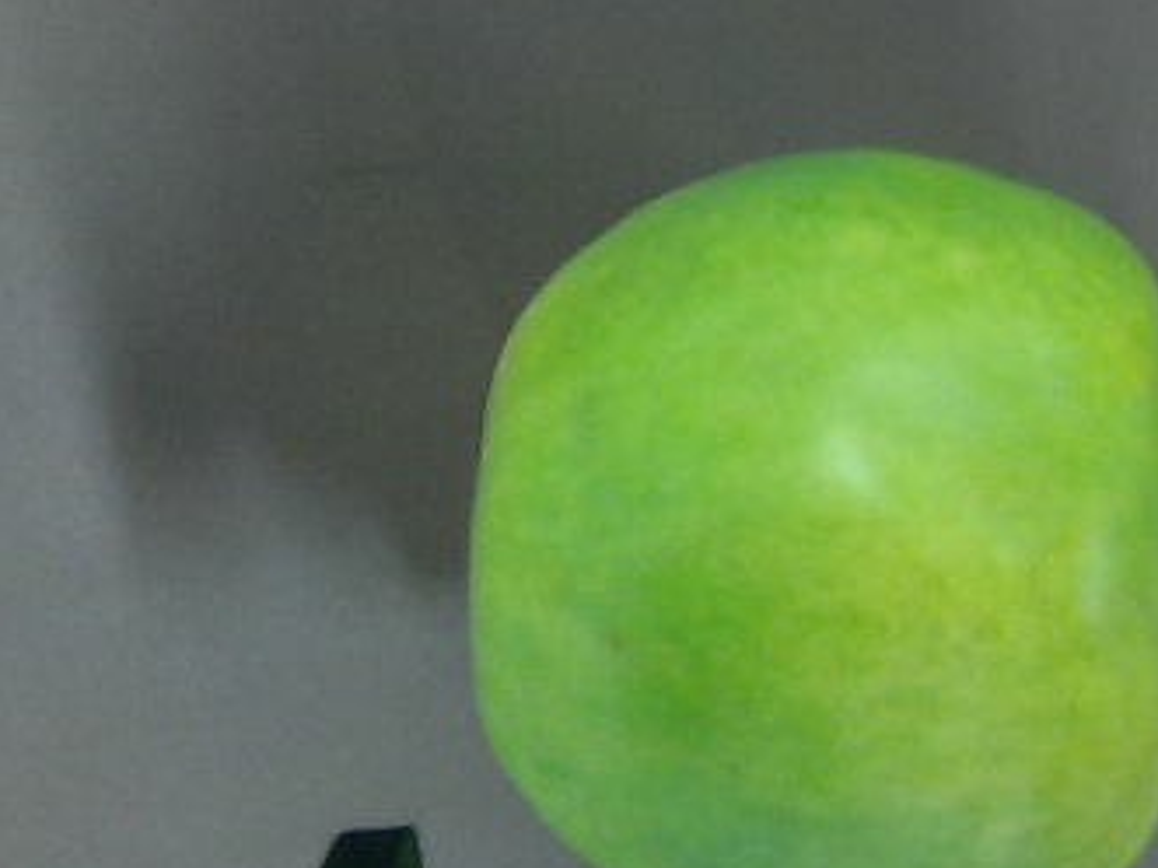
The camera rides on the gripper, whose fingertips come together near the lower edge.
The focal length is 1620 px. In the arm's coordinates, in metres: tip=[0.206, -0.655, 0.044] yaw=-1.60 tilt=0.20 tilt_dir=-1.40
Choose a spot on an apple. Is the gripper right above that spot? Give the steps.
Apple: pixel (830, 460)
Going straight down, the gripper lands at: (908, 858)
Error right in the picture ≈ -0.008 m
Error up in the picture ≈ 0.042 m
Picture right, in the arm's axes = (cos(yaw), sin(yaw)) = (cos(-1.60), sin(-1.60)) = (-0.029, -1.000)
Picture up, in the arm's axes = (-sin(yaw), cos(yaw)) = (1.000, -0.029)
Move = error right × picture right + error up × picture up = -0.008 × (-0.029, -1.000) + 0.042 × (1.000, -0.029) = (0.042, 0.007) m
Goal = tip + move = (0.206, -0.655) + (0.042, 0.007) = (0.248, -0.648) m
Length of the move = √(0.042² + 0.007²) = 0.043 m
Lined up (within 0.02 m)? 0.043 ≥ 0.02, so no
